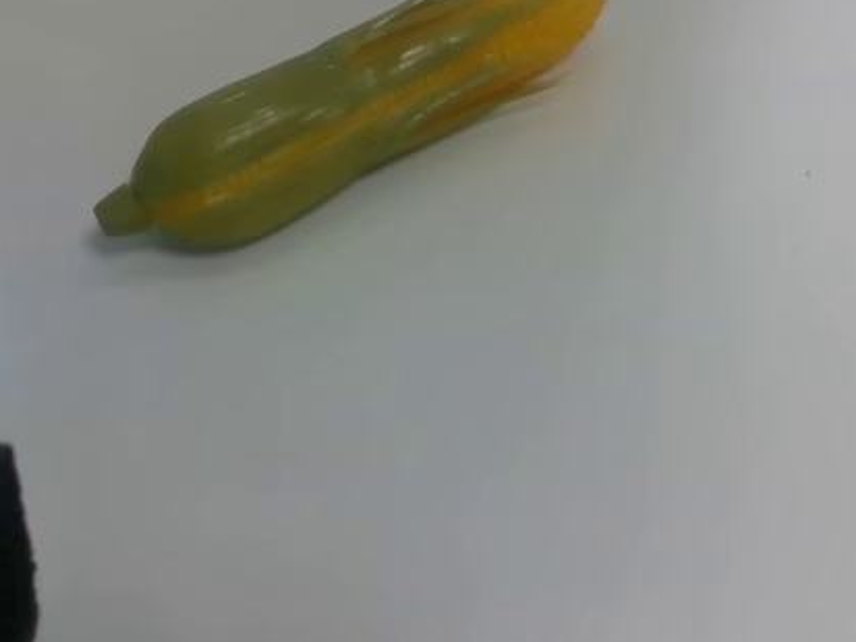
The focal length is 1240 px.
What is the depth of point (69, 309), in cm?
42.8
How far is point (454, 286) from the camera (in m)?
0.43
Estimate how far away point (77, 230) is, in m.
0.45
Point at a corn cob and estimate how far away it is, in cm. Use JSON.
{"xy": [351, 114], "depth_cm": 43.1}
